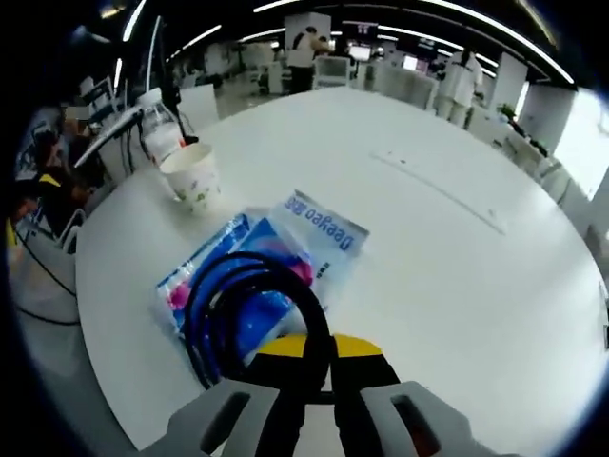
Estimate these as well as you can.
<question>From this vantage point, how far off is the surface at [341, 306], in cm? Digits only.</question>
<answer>17.6</answer>
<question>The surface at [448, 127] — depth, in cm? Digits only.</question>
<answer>55.4</answer>
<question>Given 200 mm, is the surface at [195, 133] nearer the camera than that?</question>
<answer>No</answer>
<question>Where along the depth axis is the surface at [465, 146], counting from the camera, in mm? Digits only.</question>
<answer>457</answer>
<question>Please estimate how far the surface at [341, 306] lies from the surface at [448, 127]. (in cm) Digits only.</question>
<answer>78.3</answer>
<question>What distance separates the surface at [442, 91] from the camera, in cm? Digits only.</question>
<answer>153.3</answer>
